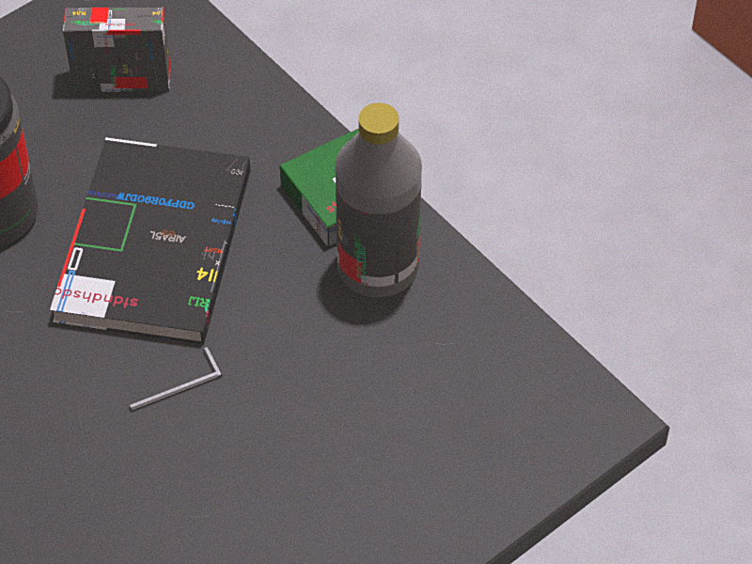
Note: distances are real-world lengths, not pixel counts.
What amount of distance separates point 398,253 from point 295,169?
0.138 meters

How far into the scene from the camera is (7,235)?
5.487 ft

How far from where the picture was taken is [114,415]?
1590 millimetres

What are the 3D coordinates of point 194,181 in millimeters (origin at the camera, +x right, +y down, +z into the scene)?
(-150, -83, 1703)

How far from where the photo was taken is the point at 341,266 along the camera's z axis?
5.419ft

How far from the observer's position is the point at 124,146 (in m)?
1.726

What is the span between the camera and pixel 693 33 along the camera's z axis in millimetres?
2775

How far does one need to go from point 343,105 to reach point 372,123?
1.179 m

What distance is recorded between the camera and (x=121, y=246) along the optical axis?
1.664 meters

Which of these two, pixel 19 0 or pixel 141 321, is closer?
pixel 141 321

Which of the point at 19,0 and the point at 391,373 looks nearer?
the point at 391,373

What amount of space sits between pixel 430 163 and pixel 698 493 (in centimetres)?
57.1

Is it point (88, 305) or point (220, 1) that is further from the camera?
point (220, 1)

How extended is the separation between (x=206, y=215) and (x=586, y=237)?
975 millimetres

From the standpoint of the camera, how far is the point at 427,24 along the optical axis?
2.783 meters

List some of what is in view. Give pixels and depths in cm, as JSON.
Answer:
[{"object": "book", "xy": [152, 241], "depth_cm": 166.7}, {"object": "bottle", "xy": [378, 206], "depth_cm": 156.1}]

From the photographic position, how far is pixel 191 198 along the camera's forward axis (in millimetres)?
1693

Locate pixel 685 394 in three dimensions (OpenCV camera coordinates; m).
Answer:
(0.366, 0.133, 2.434)
